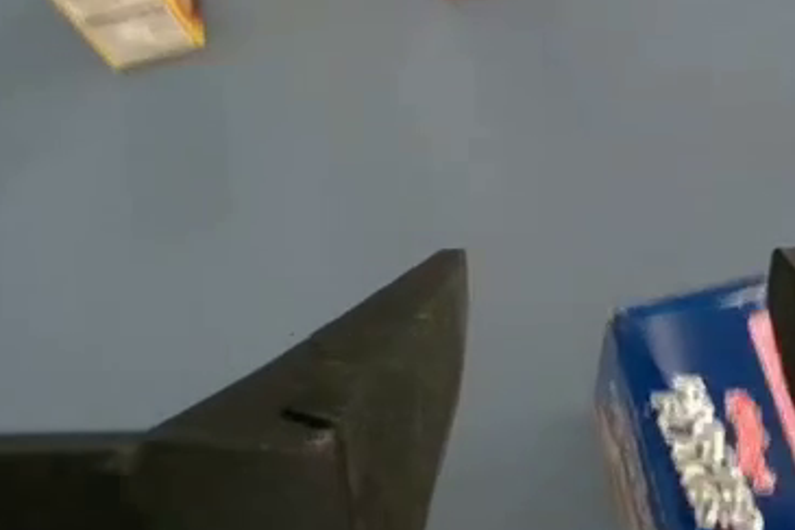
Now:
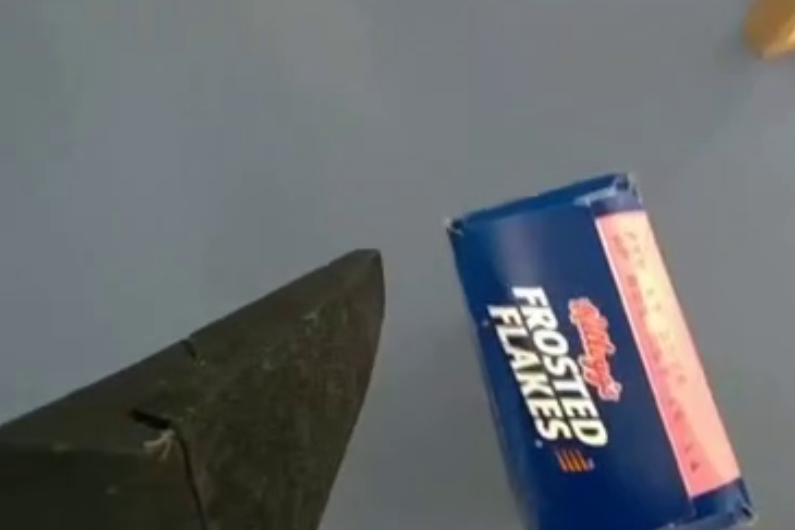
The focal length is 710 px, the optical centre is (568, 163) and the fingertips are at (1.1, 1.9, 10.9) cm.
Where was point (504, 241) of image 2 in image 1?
[663, 334]
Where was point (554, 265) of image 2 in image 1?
[710, 360]
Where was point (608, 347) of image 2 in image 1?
[763, 442]
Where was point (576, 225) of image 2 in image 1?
[730, 324]
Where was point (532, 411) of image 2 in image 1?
[690, 501]
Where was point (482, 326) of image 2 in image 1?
[642, 415]
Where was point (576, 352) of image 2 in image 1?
[733, 444]
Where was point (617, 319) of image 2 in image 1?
[771, 415]
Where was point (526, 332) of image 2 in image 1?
[685, 423]
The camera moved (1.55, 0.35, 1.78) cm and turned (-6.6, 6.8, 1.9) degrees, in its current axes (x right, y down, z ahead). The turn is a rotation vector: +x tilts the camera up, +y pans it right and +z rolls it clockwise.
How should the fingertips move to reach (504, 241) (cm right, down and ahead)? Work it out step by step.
Same point in image 1: (663, 334)
Lens distortion: small
Without the rotation = (663, 334) rotated by (6.6, -6.8, -1.9) degrees = (581, 246)
Shift in x = 581 - 504 = 77 px
Pixels from centre = 581 - 568 = 13 px
Depth = (focal length · move right - pixels from centre · move ahead) / shift = (710 · 1.55 - 13 · 1.78) / 77 = (1100.5 - 23.14) / 77 = 1077.36 / 77 = 14.0 cm
Right of the camera = (x - centre x) · depth / focal length = (504 - 568) · 14.0 / 710 = -1.3 cm
Down from the camera = (y - centre y) · depth / focal length = (241 - 163) · 14.0 / 710 = 1.5 cm
From the fingertips = (right, down, depth) - fingertips = (-1.3, 1.5, 14.0) - (1.1, 1.9, 10.9) = (-2.4, -0.4, 3.1) cm
Between the fingers? no
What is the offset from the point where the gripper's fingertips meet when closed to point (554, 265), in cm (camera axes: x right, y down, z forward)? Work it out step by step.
Same point in image 1: (710, 360)
Lens distortion: small
Without the rotation = (710, 360) rotated by (6.6, -6.8, -1.9) degrees = (626, 269)
Shift in x = 626 - 554 = 72 px
Pixels from centre = 626 - 568 = 58 px
Depth = (focal length · move right - pixels from centre · move ahead) / shift = (710 · 1.55 - 58 · 1.78) / 72 = (1100.5 - 103.24) / 72 = 997.26 / 72 = 13.9 cm
Right of the camera = (x - centre x) · depth / focal length = (554 - 568) · 13.9 / 710 = -0.3 cm
Down from the camera = (y - centre y) · depth / focal length = (265 - 163) · 13.9 / 710 = 2.0 cm
From the fingertips = (right, down, depth) - fingertips = (-0.3, 2.0, 13.9) - (1.1, 1.9, 10.9) = (-1.4, 0.1, 3.0) cm
Between the fingers? no
